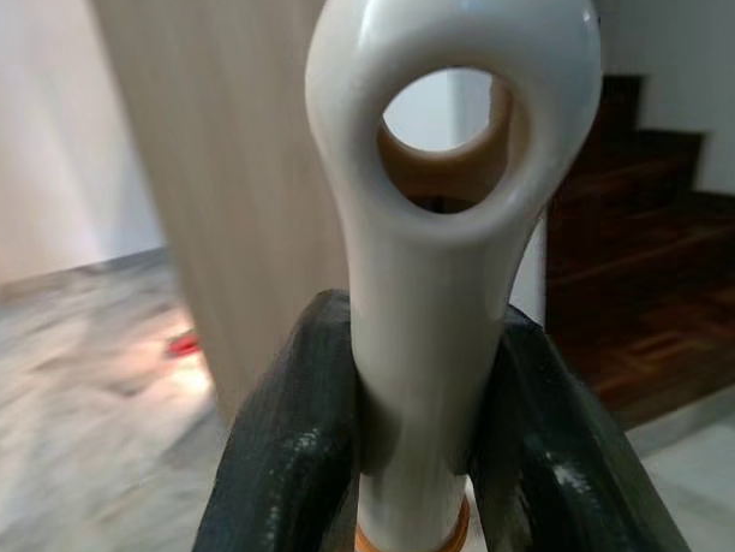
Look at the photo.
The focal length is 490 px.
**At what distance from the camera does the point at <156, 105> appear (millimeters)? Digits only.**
909

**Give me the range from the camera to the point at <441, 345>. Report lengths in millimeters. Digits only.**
61

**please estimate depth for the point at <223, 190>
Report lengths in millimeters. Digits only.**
982

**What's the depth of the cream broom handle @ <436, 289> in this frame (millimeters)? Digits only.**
57

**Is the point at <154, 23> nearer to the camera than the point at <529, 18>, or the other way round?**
point at <529, 18>

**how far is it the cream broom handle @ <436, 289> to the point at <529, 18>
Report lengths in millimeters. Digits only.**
40

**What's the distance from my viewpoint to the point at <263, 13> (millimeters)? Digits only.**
919

